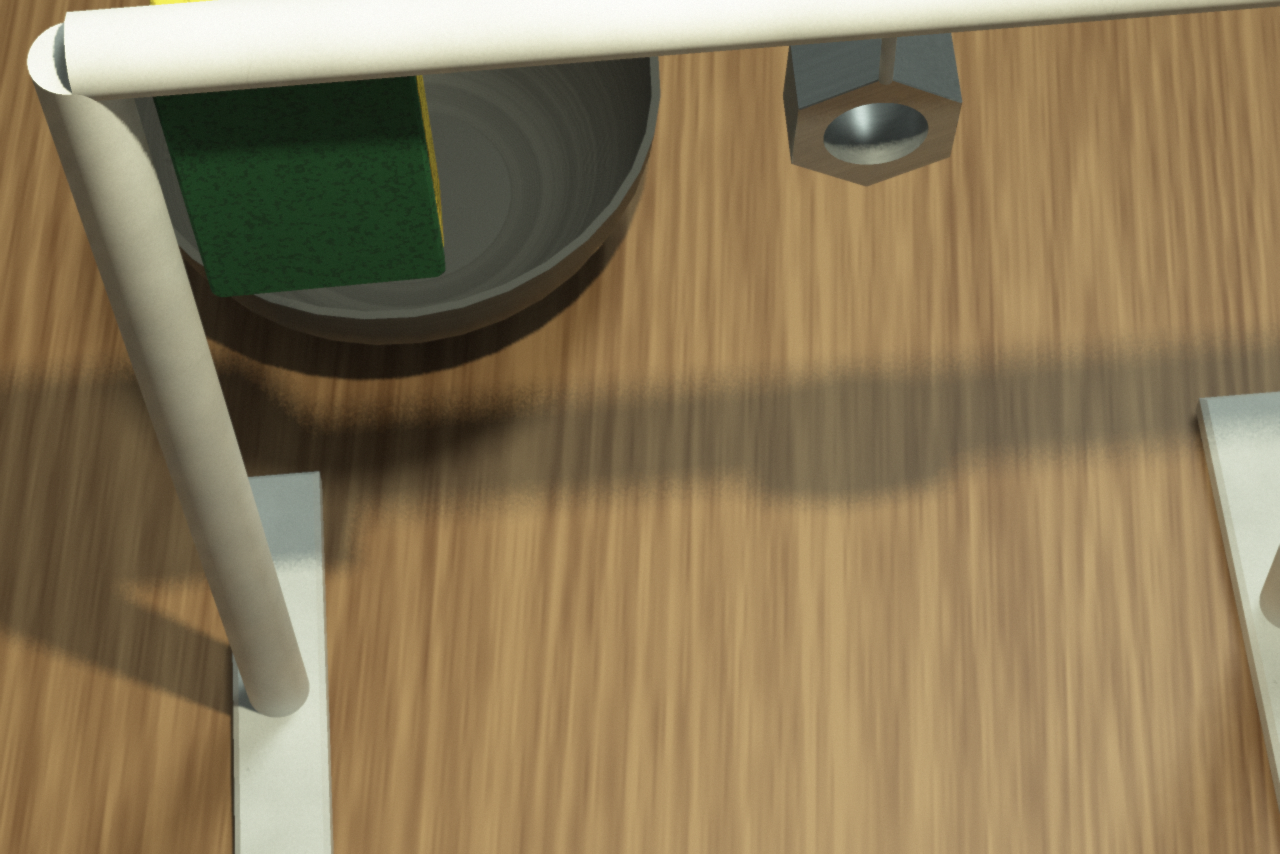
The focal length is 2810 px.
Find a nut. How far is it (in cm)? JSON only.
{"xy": [870, 112], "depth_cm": 68.1}
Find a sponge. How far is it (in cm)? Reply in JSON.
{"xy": [308, 183], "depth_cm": 65.9}
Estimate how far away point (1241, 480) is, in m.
0.936
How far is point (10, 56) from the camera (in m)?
1.048
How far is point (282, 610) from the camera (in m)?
0.849
